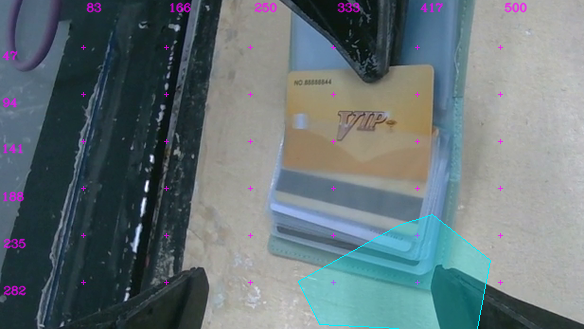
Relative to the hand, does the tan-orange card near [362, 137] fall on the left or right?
Confirmed: right.
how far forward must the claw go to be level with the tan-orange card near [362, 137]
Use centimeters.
8.7 cm or so.
